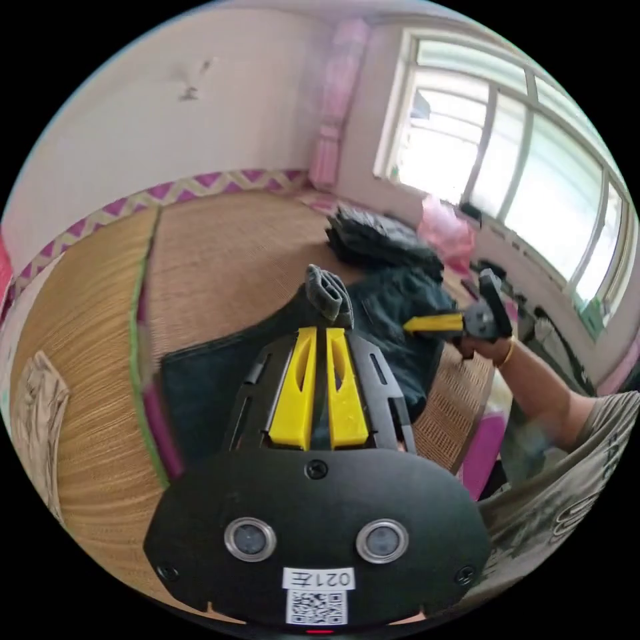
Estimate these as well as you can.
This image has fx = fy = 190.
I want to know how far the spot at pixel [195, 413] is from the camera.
The depth is 25.3 centimeters.
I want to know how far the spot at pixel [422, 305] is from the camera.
The depth is 53.4 centimeters.
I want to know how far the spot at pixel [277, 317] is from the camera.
The depth is 43.4 centimeters.
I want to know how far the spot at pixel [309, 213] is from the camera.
The depth is 108.7 centimeters.
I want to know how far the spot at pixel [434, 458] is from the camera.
The depth is 26.9 centimeters.
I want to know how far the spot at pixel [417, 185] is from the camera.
The depth is 125.3 centimeters.
